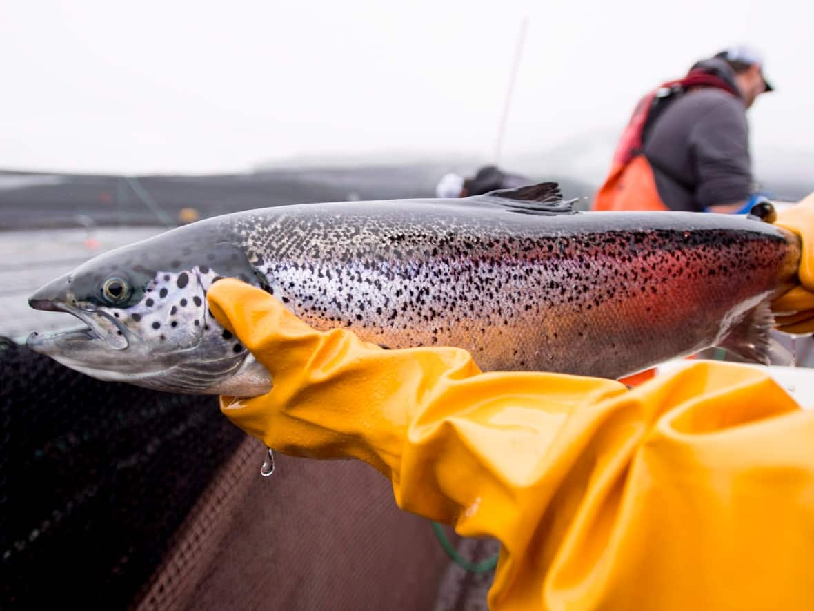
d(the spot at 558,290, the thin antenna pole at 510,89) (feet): 10.0
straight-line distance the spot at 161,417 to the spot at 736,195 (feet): 5.3
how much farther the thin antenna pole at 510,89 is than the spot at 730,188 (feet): 6.9
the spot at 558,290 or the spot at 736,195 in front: spot at 558,290
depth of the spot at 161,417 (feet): 3.5
